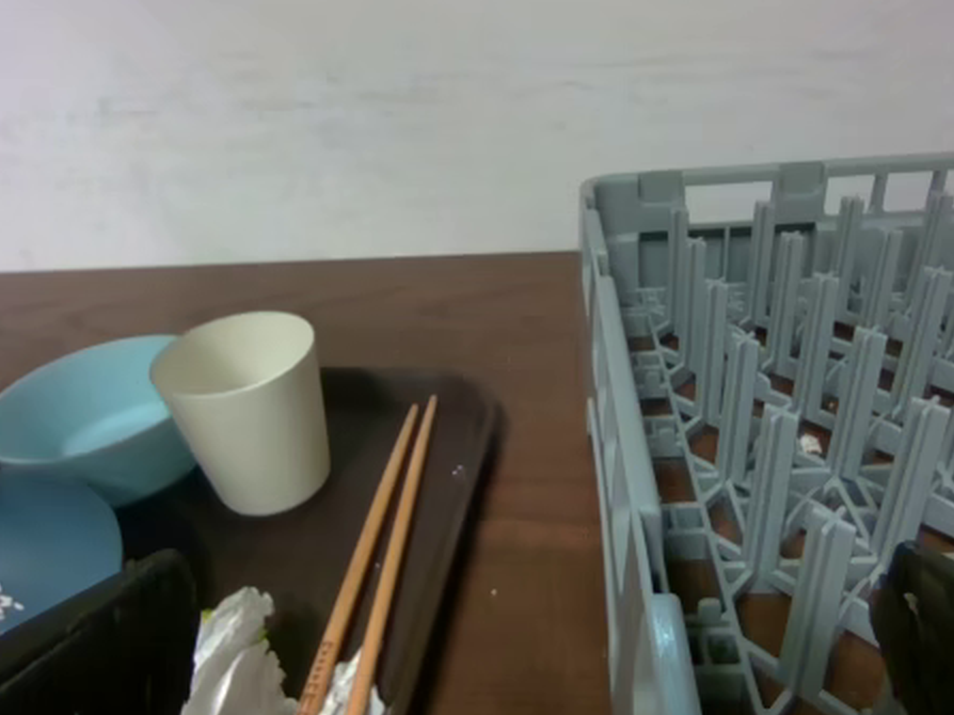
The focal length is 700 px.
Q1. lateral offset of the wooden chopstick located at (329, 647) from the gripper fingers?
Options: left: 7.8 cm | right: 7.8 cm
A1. left: 7.8 cm

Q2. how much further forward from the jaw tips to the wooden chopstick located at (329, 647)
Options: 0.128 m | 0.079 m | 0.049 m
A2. 0.128 m

